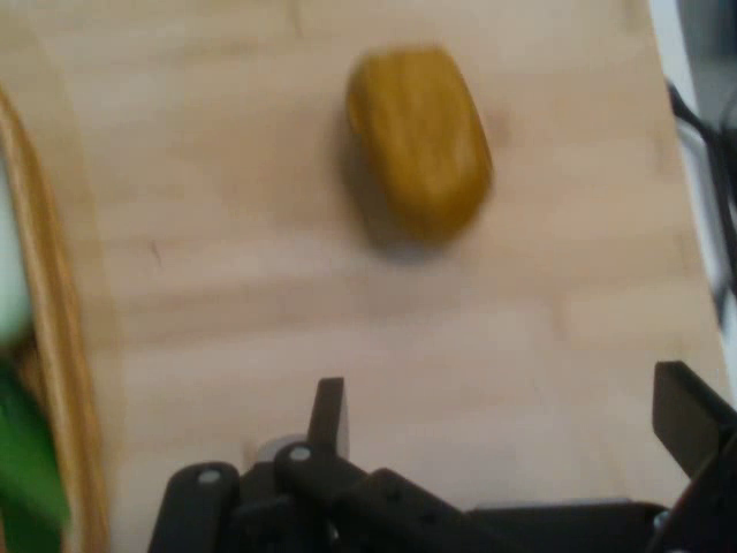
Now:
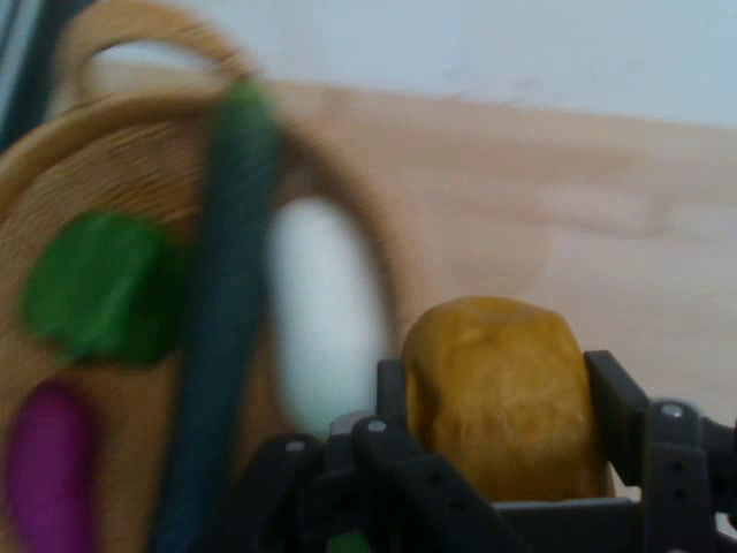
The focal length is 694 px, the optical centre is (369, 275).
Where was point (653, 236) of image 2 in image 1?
[280, 54]
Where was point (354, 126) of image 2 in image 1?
out of view
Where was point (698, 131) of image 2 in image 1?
out of view
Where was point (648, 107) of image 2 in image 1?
out of view
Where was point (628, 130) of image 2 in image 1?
out of view
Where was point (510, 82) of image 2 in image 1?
out of view
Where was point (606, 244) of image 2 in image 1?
[239, 75]
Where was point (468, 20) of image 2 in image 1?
out of view
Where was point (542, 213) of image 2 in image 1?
[170, 63]
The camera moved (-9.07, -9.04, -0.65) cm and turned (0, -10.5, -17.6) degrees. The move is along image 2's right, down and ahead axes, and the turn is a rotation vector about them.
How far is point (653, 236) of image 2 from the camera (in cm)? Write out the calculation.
In image 1: (280, 54)
Lens distortion: small
Without the rotation = (280, 54) rotated by (0, 10.5, 17.6) degrees = (477, 56)
Disparity in y = 56 - 236 = -180 px
Pixels from centre = 56 - 275 = -219 px
Depth = (focal length * move down - pixels from centre * move ahead) / disparity = (694 * (-9.04) - (-219) * (-0.65)) / (-180) = (-6273.76 - 142.35) / (-180) = -6416.11 / (-180) = 35.6 cm
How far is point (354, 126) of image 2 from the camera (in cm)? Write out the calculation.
In image 1: out of view, so can't triangulate
Depth: about 40.0 cm
